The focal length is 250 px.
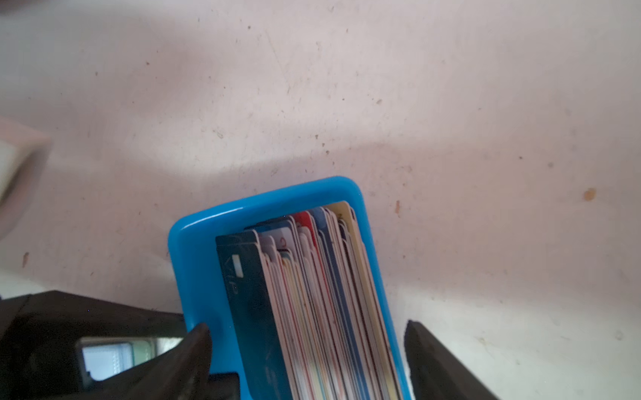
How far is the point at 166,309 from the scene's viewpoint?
0.512ft

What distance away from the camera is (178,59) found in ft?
0.51

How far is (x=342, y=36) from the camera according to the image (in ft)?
0.51

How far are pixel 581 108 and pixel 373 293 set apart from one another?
164mm

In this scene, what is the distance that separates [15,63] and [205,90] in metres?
0.13

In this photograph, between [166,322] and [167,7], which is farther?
[167,7]

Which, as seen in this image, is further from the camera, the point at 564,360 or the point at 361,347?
the point at 564,360

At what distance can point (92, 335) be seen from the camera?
0.341ft

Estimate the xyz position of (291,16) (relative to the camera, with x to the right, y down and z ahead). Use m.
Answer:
(-0.019, -0.109, 0.156)

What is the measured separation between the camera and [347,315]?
10.8cm

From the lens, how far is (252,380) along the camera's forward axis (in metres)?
0.12

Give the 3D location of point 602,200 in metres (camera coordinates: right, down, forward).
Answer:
(0.162, 0.000, 0.157)

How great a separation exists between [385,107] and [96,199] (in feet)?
0.63

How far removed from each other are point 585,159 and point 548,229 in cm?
4.3

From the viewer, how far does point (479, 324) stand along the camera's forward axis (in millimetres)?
157

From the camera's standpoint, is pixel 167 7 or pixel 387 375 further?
pixel 167 7

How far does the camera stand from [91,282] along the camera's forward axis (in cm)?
15.6

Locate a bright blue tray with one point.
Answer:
(192, 249)
